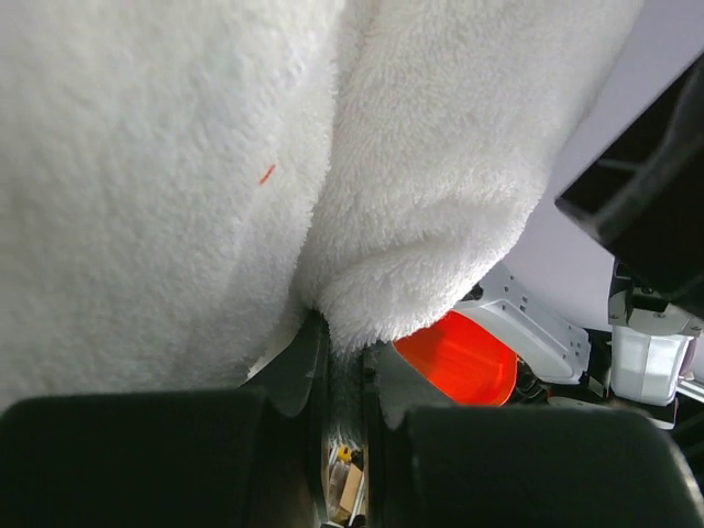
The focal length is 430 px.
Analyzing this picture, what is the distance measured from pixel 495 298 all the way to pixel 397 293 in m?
0.32

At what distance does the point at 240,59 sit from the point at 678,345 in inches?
15.64

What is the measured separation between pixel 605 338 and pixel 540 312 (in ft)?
0.35

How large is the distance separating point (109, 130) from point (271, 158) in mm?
36

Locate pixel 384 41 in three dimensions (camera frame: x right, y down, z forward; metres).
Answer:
(0.009, -0.063, 0.118)

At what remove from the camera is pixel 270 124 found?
101 mm

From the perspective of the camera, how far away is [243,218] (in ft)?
0.35

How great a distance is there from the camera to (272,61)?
0.310ft

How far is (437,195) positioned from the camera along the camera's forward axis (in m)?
0.12

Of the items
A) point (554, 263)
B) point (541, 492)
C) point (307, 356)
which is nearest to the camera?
point (541, 492)

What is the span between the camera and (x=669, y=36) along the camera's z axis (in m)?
0.51

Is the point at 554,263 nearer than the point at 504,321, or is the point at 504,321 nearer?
the point at 504,321

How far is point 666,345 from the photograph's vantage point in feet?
1.15

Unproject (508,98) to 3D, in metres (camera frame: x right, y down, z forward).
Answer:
(0.044, -0.048, 0.120)

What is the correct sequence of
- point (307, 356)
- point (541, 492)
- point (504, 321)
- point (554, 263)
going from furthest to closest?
point (554, 263) → point (504, 321) → point (307, 356) → point (541, 492)

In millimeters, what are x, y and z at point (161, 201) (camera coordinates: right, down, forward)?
(-41, -14, 91)

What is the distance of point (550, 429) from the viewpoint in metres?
0.04

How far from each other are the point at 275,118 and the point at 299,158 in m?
0.01

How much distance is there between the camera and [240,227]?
10.7cm

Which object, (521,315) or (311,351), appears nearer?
(311,351)

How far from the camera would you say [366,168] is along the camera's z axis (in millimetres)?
127

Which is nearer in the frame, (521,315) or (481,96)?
(481,96)

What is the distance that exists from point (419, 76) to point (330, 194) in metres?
0.04
